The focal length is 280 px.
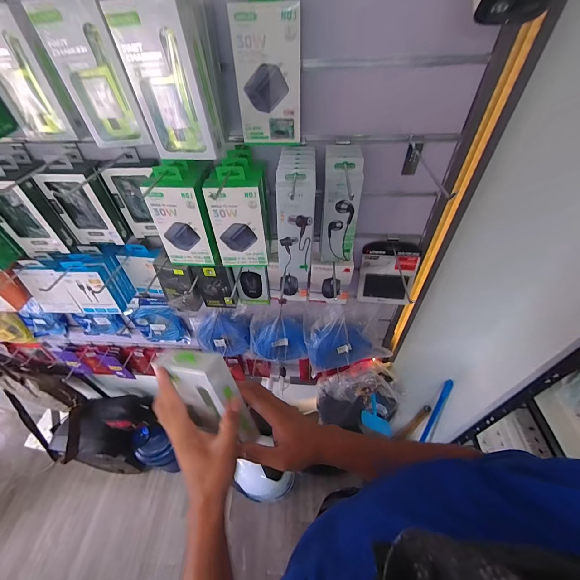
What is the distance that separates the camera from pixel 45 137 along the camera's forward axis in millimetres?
486

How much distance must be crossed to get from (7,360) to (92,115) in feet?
3.942

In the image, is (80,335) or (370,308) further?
(80,335)

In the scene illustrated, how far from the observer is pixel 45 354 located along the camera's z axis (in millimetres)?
1142

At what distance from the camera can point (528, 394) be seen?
775 millimetres

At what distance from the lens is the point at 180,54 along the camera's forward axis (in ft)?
1.048

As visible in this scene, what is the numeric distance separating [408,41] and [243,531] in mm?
1975

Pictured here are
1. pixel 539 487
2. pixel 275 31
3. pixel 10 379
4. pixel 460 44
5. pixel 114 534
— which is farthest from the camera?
pixel 114 534

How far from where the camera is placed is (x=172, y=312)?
86.8 centimetres

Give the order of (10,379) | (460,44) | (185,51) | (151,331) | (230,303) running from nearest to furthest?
(185,51)
(460,44)
(230,303)
(151,331)
(10,379)

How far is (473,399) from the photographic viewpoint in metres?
1.172

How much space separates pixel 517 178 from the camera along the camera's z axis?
0.591 metres

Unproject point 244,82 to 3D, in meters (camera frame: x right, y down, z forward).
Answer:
(-0.065, -0.293, 0.401)

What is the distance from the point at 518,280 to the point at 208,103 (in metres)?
0.822

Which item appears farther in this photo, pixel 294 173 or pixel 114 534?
pixel 114 534

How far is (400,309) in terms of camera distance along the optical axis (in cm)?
81.4

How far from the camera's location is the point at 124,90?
0.396 metres

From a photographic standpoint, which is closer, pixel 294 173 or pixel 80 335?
pixel 294 173

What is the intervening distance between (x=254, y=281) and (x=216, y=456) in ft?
1.385

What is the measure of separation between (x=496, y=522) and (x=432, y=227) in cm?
52.4

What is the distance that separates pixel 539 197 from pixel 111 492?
88.84 inches

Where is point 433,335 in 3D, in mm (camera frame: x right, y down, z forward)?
(595, 187, 1178)

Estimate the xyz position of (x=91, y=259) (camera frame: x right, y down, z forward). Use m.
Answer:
(-0.445, -0.069, 0.640)
